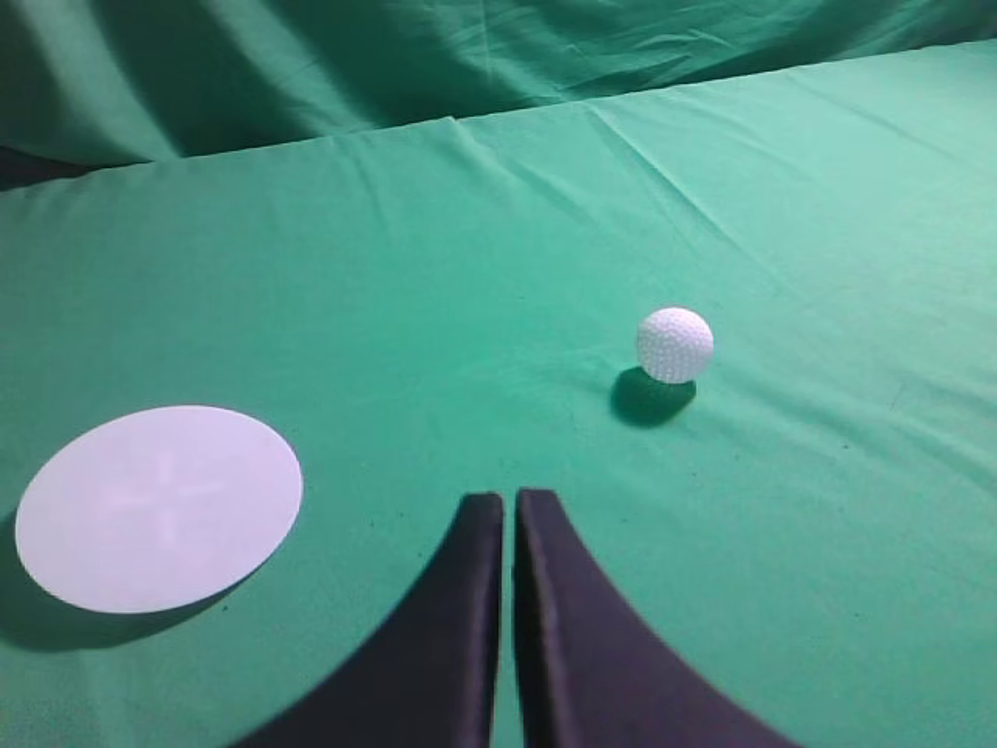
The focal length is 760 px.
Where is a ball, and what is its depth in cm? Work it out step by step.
Location: (673, 335)
Endpoints: (675, 307), (675, 384)
Size in the image = 384 - 307 = 77 px
True size ≈ 3.9 cm
Distance from the camera = focal length · true size / size in the image = 760 · 3.9 / 77 = 38.5 cm
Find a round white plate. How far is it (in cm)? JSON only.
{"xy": [167, 502], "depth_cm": 34.6}
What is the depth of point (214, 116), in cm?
67.7
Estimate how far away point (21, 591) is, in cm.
31.8
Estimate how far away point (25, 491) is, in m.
0.340
